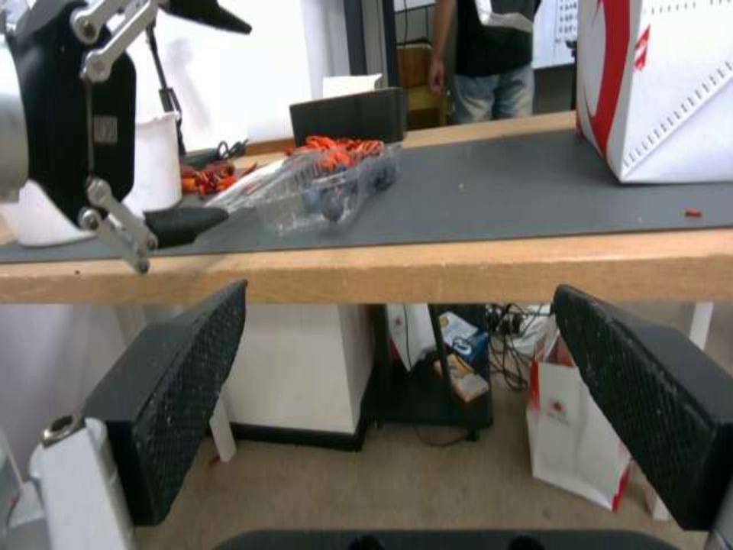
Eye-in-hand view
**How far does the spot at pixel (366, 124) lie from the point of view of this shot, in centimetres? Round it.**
Around 74 cm

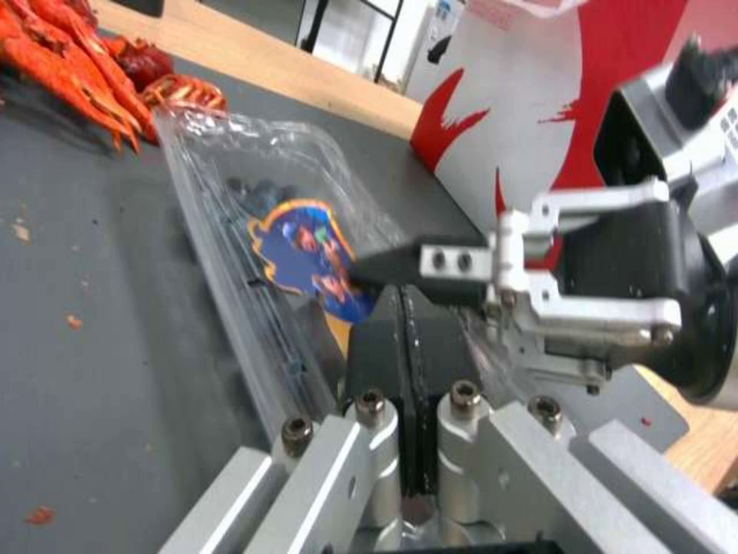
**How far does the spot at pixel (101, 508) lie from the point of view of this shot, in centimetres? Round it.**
Around 10 cm

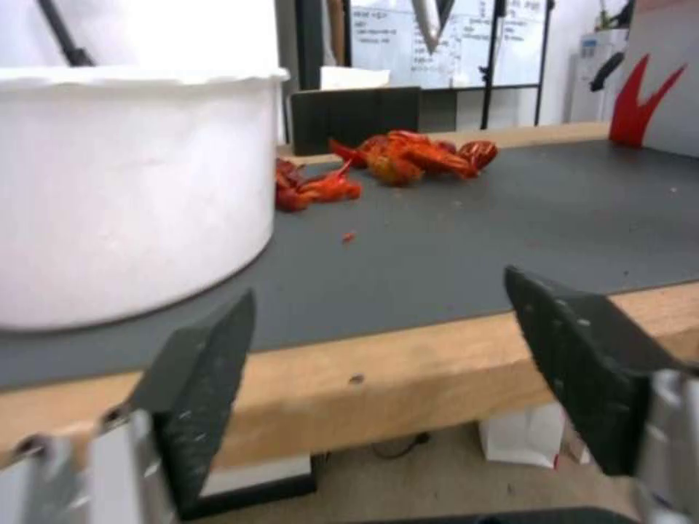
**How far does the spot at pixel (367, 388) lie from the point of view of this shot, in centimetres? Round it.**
Around 14 cm

